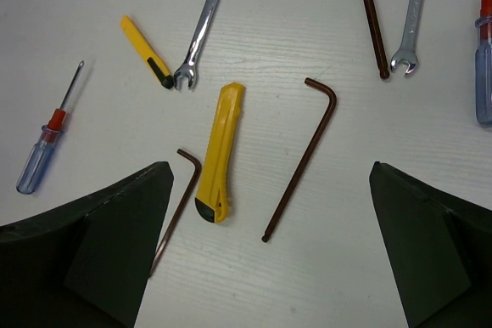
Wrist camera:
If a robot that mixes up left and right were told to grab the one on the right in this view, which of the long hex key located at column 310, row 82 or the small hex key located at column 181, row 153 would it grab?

the small hex key

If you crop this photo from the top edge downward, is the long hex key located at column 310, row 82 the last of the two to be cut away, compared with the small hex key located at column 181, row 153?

no

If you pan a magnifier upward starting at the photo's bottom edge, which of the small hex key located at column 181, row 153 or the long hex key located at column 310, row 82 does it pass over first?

the small hex key

